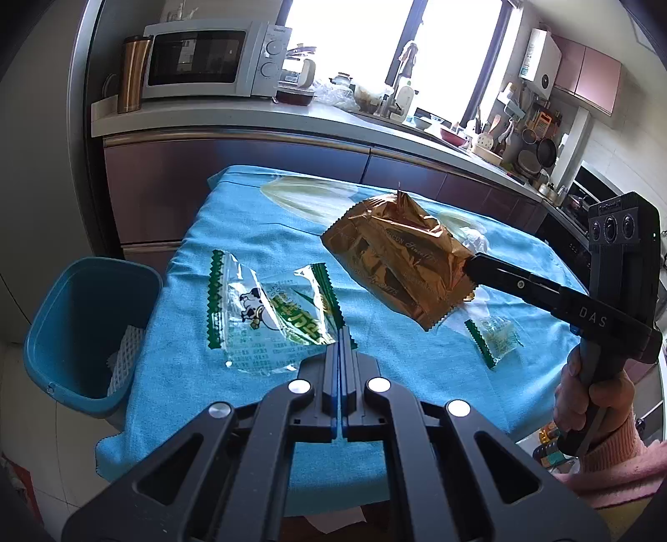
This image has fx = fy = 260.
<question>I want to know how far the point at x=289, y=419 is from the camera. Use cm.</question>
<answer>It's 6.6 cm away.</answer>
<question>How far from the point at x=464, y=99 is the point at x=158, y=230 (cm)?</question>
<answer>I'd say 192.1 cm.</answer>
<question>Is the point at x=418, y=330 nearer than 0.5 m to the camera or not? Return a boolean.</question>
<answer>True</answer>
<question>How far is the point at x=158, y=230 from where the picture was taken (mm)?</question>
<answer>It's 587 mm away.</answer>
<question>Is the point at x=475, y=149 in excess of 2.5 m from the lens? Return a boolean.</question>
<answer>False</answer>
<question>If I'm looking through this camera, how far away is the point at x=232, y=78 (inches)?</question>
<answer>It's roughly 20.7 in from the lens.</answer>
